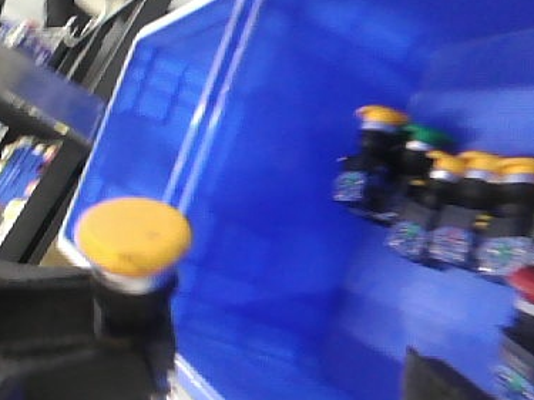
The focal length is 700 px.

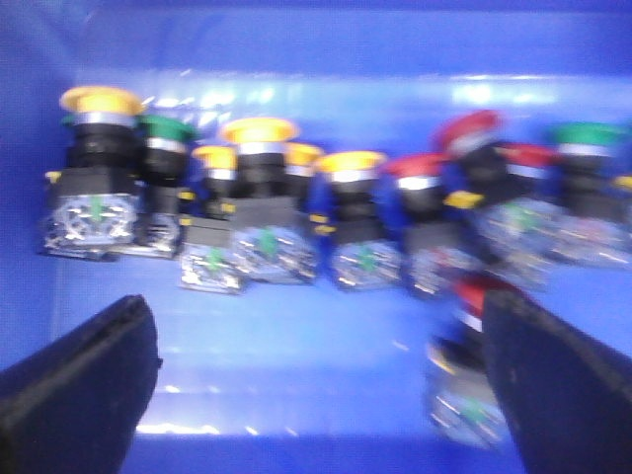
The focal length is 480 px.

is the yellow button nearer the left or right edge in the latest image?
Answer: Left
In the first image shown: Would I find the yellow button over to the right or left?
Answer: Left
